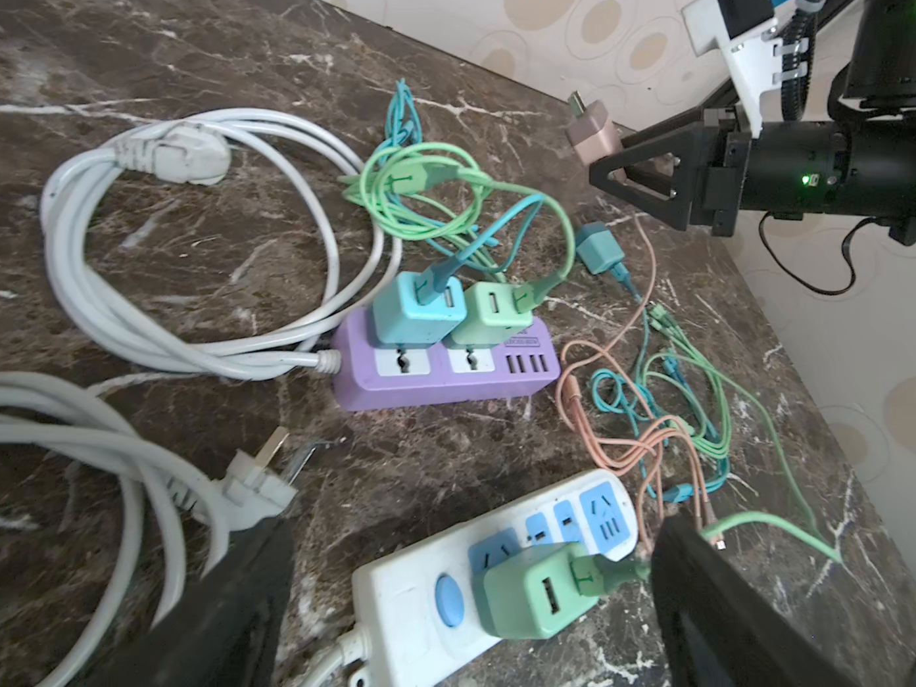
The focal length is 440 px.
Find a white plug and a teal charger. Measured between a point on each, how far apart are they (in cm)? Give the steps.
White plug: pixel (189, 154), depth: about 24.6 cm
Teal charger: pixel (412, 323), depth: about 22.8 cm
Difference in the image plane: about 15.4 cm
Depth difference = 24.6 - 22.8 = 1.8 cm
Total distance = sqrt(difference in the image plane^2 + depth difference^2) = sqrt(15.4^2 + 1.8^2) = 15.5 cm
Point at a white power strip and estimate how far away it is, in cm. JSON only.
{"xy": [417, 611], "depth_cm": 20.3}
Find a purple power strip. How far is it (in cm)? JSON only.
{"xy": [522, 373], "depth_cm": 30.4}
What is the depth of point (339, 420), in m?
0.25
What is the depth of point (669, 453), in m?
0.40
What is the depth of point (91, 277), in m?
0.21
